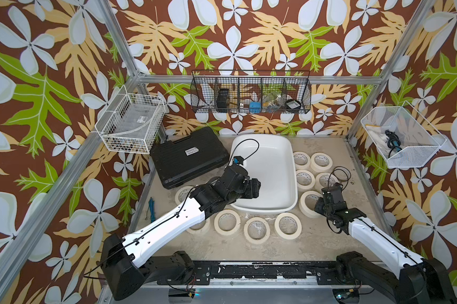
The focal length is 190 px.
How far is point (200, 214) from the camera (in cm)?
48.5
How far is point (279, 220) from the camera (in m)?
0.85
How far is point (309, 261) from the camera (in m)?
0.79
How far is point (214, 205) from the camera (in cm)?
51.1
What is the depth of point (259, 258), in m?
0.80
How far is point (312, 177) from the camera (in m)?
1.00
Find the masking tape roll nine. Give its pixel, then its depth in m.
(257, 241), 0.799 m
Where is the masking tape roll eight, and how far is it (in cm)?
(302, 160), 111.5 cm
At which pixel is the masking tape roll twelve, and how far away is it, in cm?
(288, 226), 88.0 cm
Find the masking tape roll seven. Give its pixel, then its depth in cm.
(233, 230), 83.3 cm
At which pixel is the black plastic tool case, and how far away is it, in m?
(185, 159), 1.039 m
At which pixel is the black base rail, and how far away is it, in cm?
(334, 272), 73.8 cm
